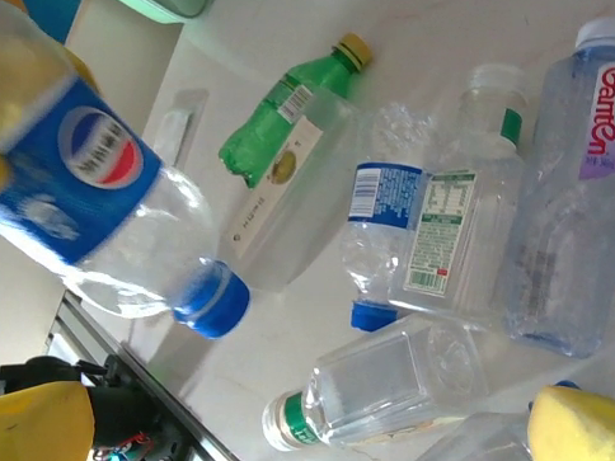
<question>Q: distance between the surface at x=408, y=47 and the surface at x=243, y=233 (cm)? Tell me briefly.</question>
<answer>Estimated: 20.9 centimetres.</answer>
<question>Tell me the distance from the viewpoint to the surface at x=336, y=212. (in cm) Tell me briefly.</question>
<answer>42.5 centimetres.</answer>
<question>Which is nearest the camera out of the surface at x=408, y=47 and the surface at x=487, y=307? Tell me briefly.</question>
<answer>The surface at x=487, y=307.</answer>
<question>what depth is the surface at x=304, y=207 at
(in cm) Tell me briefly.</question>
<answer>Somewhere near 40.6 centimetres.</answer>
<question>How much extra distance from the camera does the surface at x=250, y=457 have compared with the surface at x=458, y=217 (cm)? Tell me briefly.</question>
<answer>Approximately 13.8 centimetres.</answer>
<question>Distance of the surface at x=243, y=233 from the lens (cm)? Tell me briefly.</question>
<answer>41.0 centimetres, roughly.</answer>
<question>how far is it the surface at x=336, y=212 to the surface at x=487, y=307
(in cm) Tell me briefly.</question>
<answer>Close to 18.0 centimetres.</answer>
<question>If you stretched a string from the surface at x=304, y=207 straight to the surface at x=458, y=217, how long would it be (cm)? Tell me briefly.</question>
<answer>~15.4 centimetres</answer>
